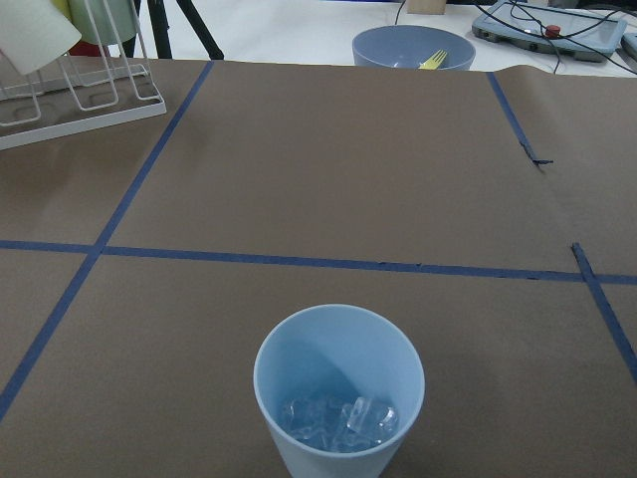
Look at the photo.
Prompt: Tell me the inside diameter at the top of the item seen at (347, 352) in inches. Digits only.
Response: 2.9

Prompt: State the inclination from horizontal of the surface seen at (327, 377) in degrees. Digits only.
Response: 71

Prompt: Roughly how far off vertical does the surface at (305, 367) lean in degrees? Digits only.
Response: 13

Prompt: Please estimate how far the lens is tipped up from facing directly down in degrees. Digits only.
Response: 47

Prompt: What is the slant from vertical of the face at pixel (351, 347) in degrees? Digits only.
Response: 12

